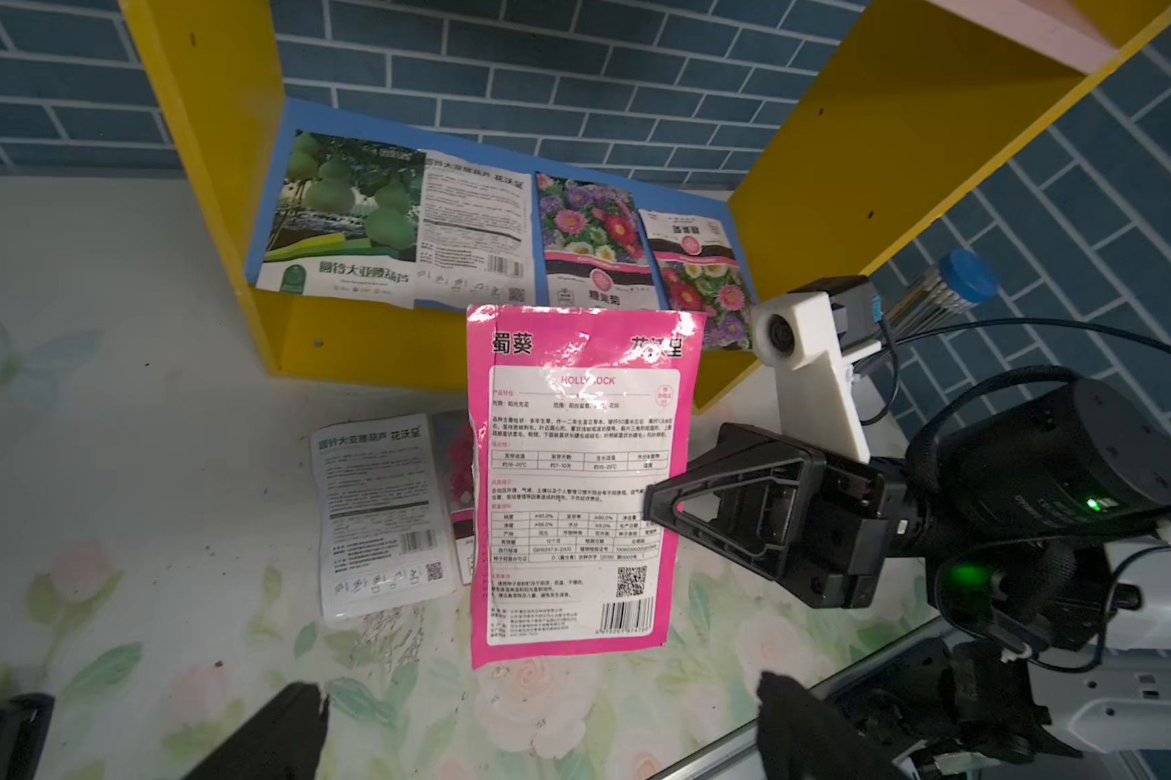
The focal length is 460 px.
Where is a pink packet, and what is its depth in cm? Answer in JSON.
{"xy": [577, 378], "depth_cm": 21.5}
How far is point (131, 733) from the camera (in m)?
0.33
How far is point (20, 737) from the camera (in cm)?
30.4
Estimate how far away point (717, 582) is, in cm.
51.1
